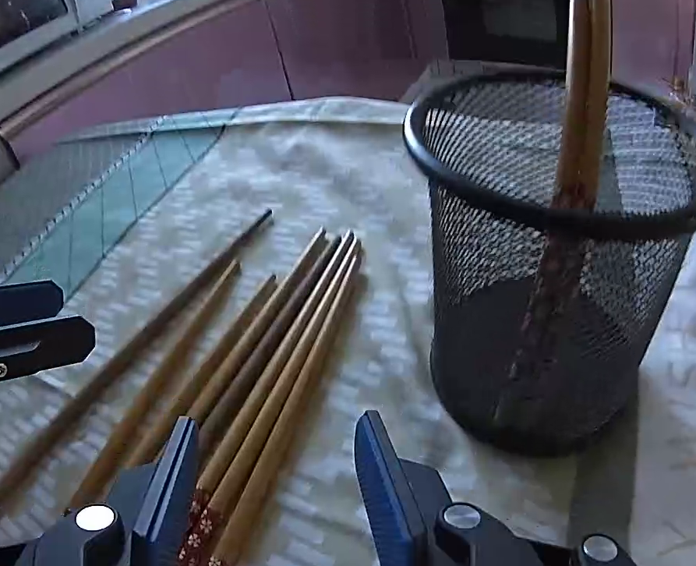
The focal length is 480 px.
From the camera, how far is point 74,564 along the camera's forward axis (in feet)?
0.18

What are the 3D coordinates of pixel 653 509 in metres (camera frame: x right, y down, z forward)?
(0.105, 0.071, 0.122)

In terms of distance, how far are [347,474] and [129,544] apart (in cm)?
9.7

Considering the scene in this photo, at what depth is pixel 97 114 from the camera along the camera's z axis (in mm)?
648

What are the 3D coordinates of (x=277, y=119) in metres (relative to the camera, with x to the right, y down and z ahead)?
(-0.051, -0.127, 0.355)

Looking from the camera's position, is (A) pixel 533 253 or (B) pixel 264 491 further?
(B) pixel 264 491

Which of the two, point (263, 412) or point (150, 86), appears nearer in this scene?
point (263, 412)

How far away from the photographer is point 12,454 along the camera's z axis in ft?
0.56

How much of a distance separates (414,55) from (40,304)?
88.08 inches

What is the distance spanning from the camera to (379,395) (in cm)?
17.4

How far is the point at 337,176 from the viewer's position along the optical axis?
0.29 m

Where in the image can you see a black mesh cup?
(582, 334)

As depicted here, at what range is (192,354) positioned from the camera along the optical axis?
204 mm

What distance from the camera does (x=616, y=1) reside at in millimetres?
1654

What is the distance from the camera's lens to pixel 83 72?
609mm

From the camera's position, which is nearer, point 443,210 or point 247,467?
point 443,210

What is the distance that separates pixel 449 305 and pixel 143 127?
392mm

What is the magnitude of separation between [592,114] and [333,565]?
156 mm
